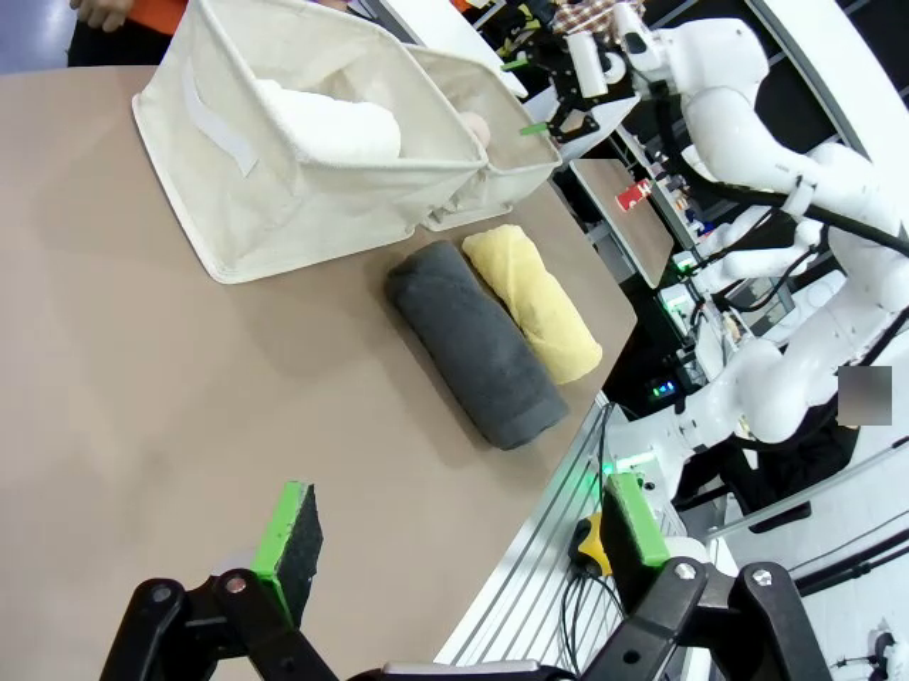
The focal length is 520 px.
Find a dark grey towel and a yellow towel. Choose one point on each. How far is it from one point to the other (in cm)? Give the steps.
Dark grey towel: pixel (480, 353), depth ≈ 46.8 cm
Yellow towel: pixel (506, 258), depth ≈ 62.2 cm
Offset in the image plane ≈ 12.1 cm
Depth offset = 62.2 - 46.8 = 15.4 cm
Straight-line distance = √(offset in the image plane² + depth offset²) = √(12.1² + 15.4²) = 19.6 cm
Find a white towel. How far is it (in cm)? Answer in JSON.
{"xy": [333, 131], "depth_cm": 44.0}
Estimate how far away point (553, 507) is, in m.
0.802
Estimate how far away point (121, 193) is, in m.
0.330
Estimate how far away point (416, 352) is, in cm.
50.1
